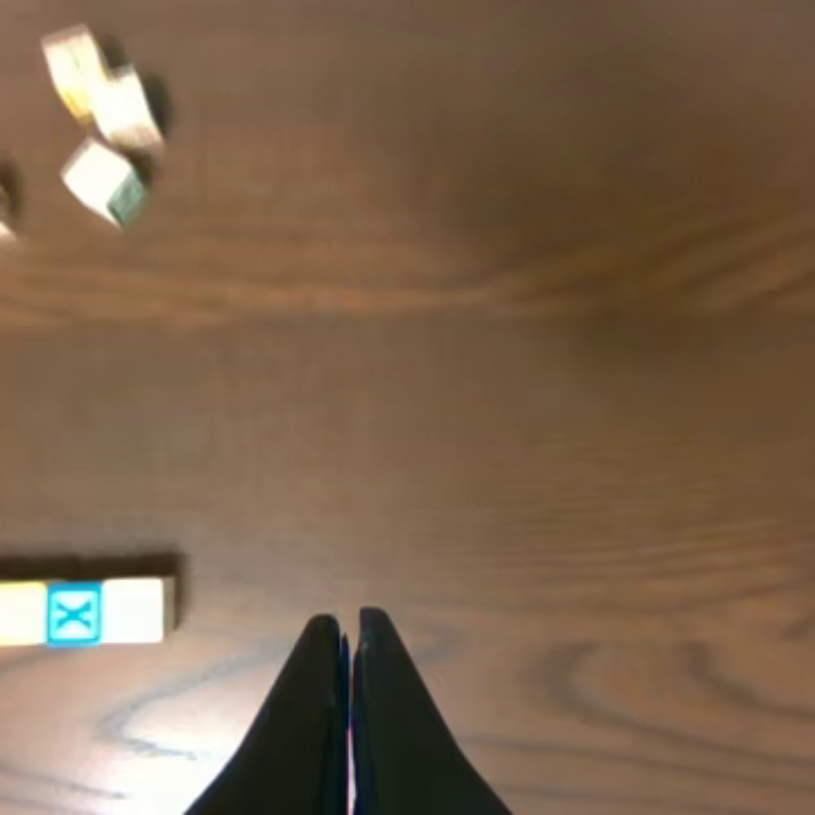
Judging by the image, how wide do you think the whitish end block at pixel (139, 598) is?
Maybe 3.6 cm.
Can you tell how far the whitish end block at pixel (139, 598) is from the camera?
Roughly 37.3 cm from the viewpoint.
